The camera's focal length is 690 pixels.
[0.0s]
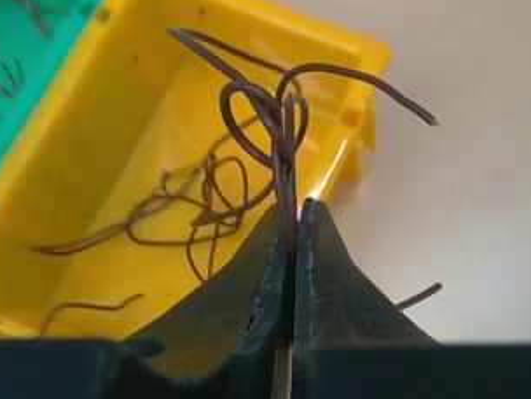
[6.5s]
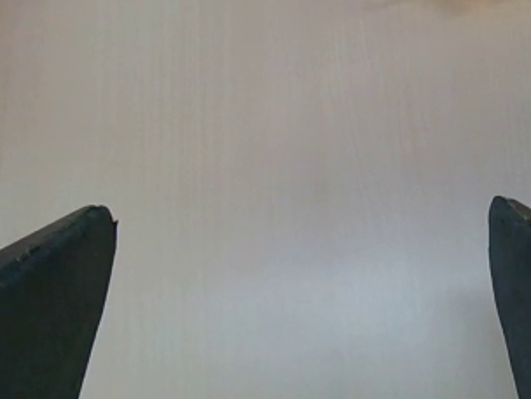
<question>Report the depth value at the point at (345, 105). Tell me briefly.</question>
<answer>279 millimetres or so.</answer>
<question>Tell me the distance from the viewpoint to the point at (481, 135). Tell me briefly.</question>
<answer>I'd estimate 246 millimetres.</answer>
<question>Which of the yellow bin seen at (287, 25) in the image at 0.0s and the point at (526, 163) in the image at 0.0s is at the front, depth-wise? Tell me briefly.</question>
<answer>It looks like the yellow bin seen at (287, 25) in the image at 0.0s is nearer.</answer>
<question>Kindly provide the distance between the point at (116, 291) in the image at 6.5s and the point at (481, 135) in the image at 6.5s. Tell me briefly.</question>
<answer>Somewhere around 178 millimetres.</answer>
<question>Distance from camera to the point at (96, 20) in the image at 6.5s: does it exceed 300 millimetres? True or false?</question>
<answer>true</answer>
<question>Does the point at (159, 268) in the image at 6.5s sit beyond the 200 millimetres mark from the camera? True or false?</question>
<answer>true</answer>
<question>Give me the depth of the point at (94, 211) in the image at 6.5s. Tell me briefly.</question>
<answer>I'd say 143 millimetres.</answer>
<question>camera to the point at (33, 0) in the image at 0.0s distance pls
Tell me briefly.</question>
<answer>That's 358 millimetres.</answer>
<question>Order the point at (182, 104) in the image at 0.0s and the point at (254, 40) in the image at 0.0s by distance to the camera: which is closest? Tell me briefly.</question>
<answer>The closer one is the point at (254, 40) in the image at 0.0s.</answer>
